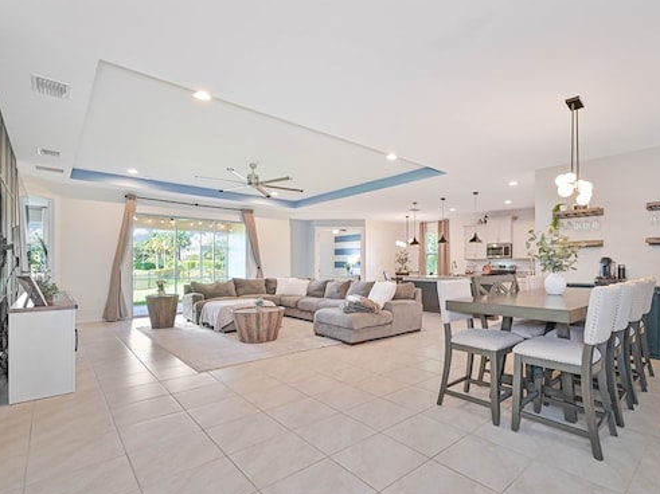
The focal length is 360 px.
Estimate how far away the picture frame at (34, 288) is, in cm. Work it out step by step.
Endpoints: (22, 273), (44, 307)
True size ≈ 35.7 cm
Apparent size = sqrt((44 - 22)^2 + (307 - 273)^2) = 40 px
Depth = focal length * true size / apparent size = 360 * 35.7 / 40 = 321.3 cm
